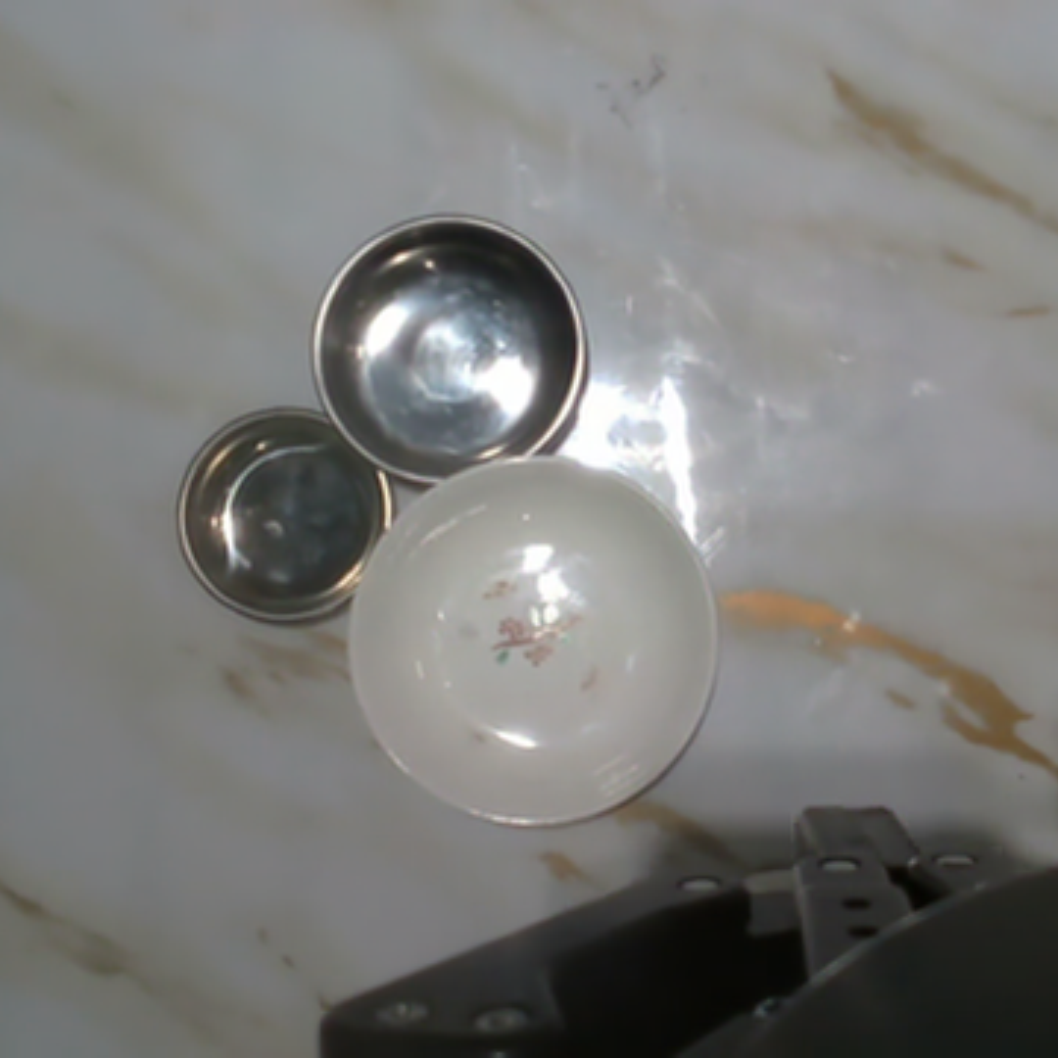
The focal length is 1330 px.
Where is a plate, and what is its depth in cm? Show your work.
Location: (533, 645)
Opposite edges: (533, 459), (533, 824)
Size in pixels = 824 − 459 = 365 px
Actual size ≈ 10.3 cm
Depth = focal length × actual size ÷ size in pixels = 1330 × 10.3 ÷ 365 = 37.5 cm
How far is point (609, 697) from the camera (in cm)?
38.0
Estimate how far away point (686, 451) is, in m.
0.389
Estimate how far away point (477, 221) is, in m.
0.382
